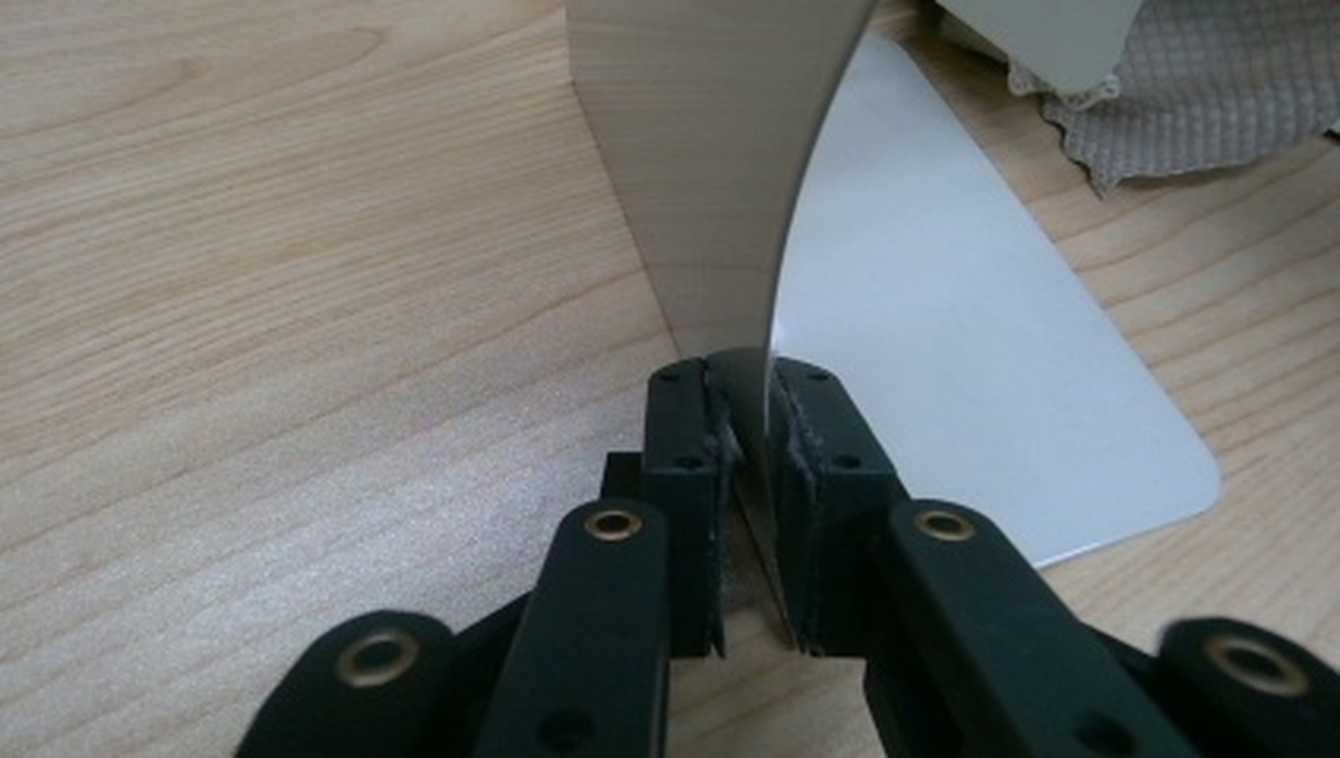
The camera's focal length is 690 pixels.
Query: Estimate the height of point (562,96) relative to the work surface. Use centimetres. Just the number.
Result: 0.0
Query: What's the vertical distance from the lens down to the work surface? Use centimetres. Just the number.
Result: 10.4
